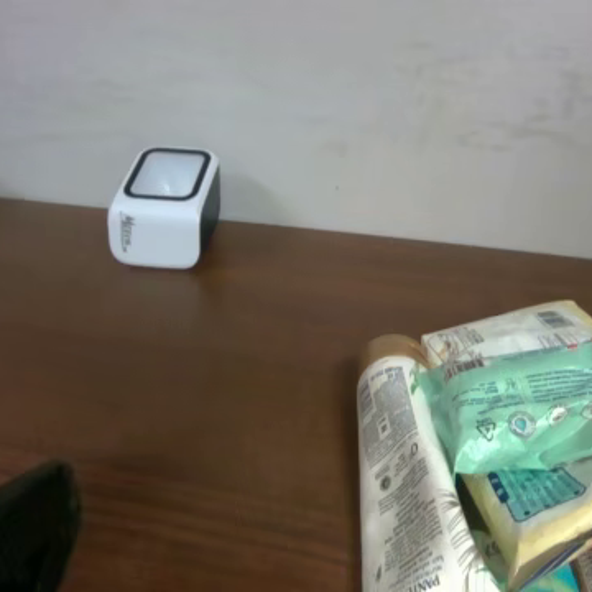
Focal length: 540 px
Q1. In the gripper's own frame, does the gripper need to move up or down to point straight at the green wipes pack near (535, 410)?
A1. down

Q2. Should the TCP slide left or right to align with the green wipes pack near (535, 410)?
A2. right

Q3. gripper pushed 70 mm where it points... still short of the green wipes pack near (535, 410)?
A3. yes

